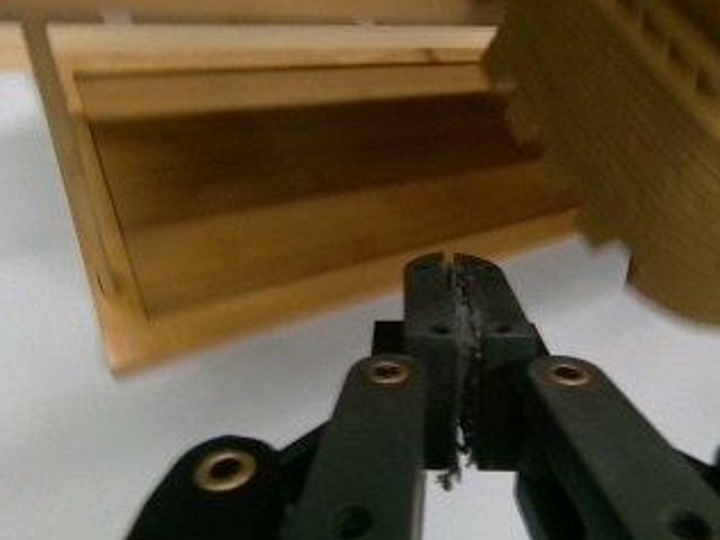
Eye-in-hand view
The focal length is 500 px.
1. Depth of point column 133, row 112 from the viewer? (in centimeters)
about 33.9 cm
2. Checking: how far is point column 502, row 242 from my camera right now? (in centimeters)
about 35.0 cm
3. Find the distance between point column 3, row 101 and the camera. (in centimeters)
about 32.3 cm
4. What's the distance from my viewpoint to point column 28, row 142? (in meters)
about 0.309 m
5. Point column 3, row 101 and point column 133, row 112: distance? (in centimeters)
about 7.0 cm
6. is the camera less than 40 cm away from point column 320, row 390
yep
